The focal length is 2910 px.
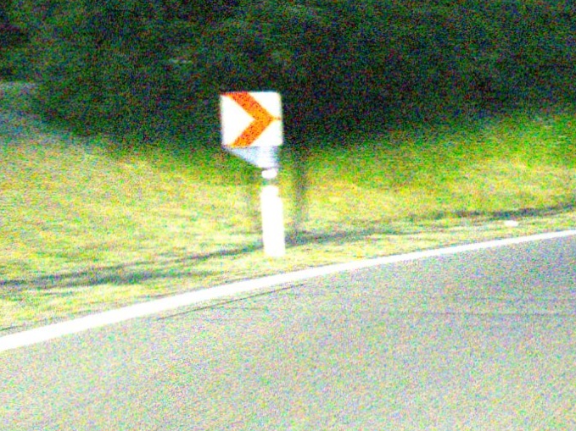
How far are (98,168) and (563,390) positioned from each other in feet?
64.0

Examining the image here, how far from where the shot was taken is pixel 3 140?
34.2 m

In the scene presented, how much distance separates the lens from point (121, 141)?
36.2m

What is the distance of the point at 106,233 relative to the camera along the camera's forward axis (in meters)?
30.7

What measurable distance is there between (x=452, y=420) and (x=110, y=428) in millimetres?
1695

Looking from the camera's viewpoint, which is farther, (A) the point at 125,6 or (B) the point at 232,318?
(A) the point at 125,6

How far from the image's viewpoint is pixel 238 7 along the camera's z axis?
37.4m

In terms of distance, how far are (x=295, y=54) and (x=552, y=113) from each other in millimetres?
11378

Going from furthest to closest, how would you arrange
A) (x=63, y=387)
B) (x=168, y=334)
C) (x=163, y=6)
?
(x=163, y=6)
(x=168, y=334)
(x=63, y=387)

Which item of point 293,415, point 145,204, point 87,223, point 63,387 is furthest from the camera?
point 145,204

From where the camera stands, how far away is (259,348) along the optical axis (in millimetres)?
18400

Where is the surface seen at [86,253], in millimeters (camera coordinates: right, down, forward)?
(-2008, 373, 29176)

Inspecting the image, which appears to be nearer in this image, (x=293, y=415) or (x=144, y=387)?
(x=293, y=415)

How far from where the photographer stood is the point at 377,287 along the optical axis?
79.5ft

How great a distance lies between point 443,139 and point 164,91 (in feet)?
16.4

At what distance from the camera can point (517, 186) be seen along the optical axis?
143 feet

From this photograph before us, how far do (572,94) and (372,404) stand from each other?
3321 centimetres

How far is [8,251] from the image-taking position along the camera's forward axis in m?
27.7

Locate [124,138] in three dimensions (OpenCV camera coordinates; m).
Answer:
(-2.03, -0.95, 36.23)

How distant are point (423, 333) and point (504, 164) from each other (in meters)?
25.6

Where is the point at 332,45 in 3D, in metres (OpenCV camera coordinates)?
(0.58, -2.20, 37.66)

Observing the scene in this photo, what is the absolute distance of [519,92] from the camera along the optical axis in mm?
40599

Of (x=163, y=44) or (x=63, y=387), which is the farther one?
(x=163, y=44)
